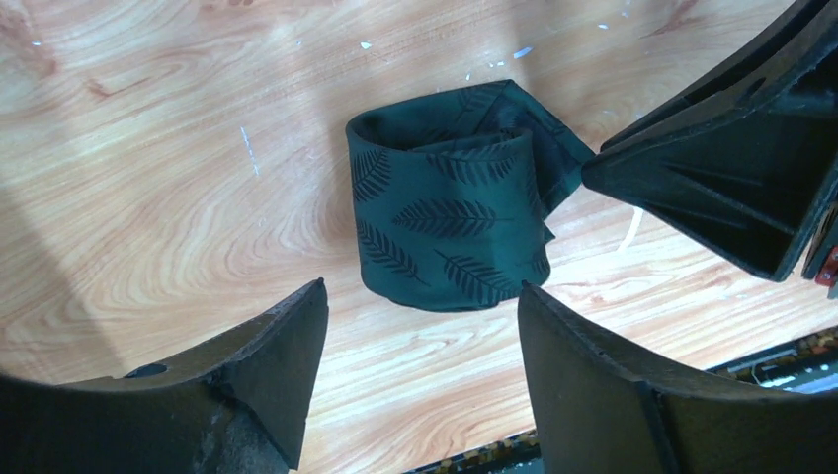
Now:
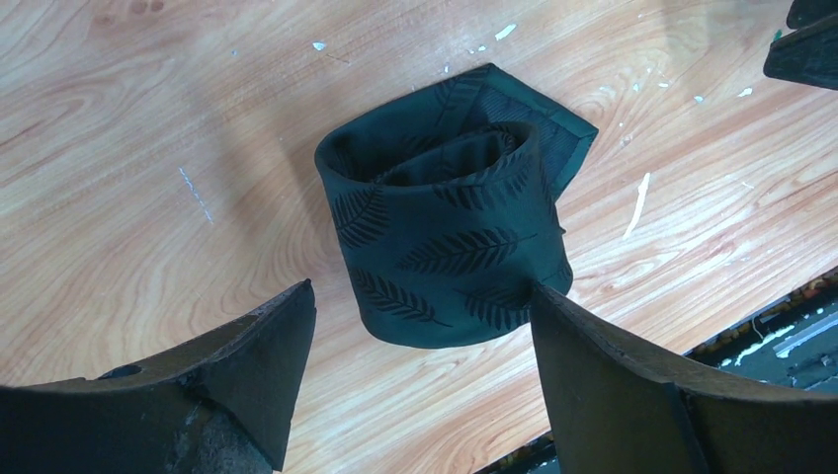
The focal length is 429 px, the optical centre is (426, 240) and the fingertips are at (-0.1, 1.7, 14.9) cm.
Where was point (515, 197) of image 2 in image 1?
[496, 180]
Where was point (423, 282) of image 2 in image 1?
[410, 239]
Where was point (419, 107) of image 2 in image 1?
[442, 105]
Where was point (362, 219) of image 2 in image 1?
[370, 176]
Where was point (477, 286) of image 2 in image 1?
[456, 253]
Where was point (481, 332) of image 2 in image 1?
[456, 297]
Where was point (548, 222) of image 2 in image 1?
[527, 212]
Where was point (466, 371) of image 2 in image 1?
[455, 353]
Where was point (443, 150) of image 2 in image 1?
[455, 142]
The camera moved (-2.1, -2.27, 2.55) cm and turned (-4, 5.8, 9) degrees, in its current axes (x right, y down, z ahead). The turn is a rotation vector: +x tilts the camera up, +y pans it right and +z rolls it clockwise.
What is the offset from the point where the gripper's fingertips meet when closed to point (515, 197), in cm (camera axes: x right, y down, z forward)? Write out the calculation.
Same point in image 1: (496, 180)
Lens distortion: small
With the camera's turn undone = (496, 180) rotated by (4, -5.8, -9) degrees = (440, 143)
Shift in x = 440 - 515 = -75 px
Pixels from centre = 440 - 426 = 14 px
Depth = (focal length * move right - pixels from centre * move ahead) / shift = (429 * (-2.1) - 14 * 2.55) / (-75) = (-900.9 - 35.7) / (-75) = -936.6 / (-75) = 12.5 cm
Right of the camera = (x - centre x) * depth / focal length = (515 - 426) * 12.5 / 429 = 2.6 cm
Down from the camera = (y - centre y) * depth / focal length = (197 - 240) * 12.5 / 429 = -1.3 cm
From the fingertips = (right, down, depth) - fingertips = (2.6, -1.3, 12.5) - (-0.1, 1.7, 14.9) = (2.7, -3.0, -2.4) cm
Between the fingers? no
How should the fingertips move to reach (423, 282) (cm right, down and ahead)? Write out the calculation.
Same point in image 1: (410, 239)
Lens distortion: small
With the camera's turn undone = (410, 239) rotated by (4, -5.8, -9) degrees = (364, 215)
Shift in y = 215 - 282 = -67 px
Pixels from centre = 215 - 240 = -25 px
Depth = (focal length * move down - pixels from centre * move ahead) / shift = (429 * (-2.27) - (-25) * 2.55) / (-67) = (-973.83 - (-63.75)) / (-67) = -910.08 / (-67) = 13.6 cm
Right of the camera = (x - centre x) * depth / focal length = (423 - 426) * 13.6 / 429 = -0.1 cm
Down from the camera = (y - centre y) * depth / focal length = (282 - 240) * 13.6 / 429 = 1.3 cm
From the fingertips = (right, down, depth) - fingertips = (-0.1, 1.3, 13.6) - (-0.1, 1.7, 14.9) = (0.0, -0.4, -1.3) cm
Between the fingers? maybe
